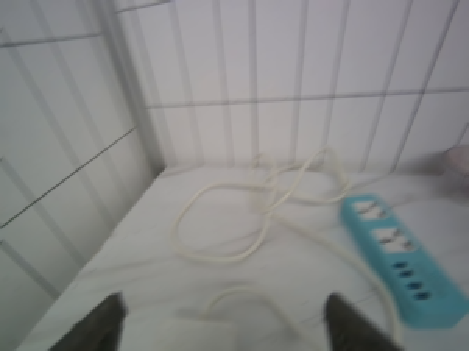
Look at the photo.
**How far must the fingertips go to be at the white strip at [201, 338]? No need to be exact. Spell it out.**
twelve centimetres

